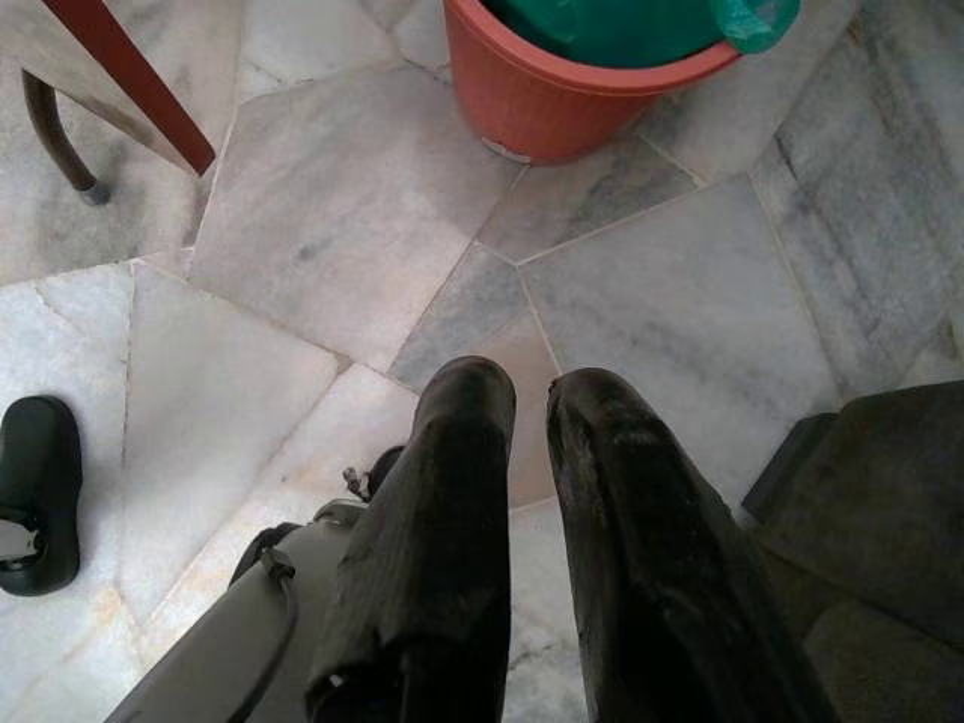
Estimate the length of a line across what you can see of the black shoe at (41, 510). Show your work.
True span ≈ 19.2 cm
Edges: (41, 395), (41, 594)
Span in pixels = 594 − 395 = 199 px
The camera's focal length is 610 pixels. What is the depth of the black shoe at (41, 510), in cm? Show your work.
Distance from the camera = focal length × true span ÷ span in pixels = 610 × 19.2 ÷ 199 = 58.9 cm
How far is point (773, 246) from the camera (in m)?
0.68
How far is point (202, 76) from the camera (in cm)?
62.4
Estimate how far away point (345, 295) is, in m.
0.63
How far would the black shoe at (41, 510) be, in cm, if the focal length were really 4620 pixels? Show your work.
Distance from the camera = focal length × true span ÷ span in pixels = 4620 × 19.2 ÷ 199 = 445.7 cm
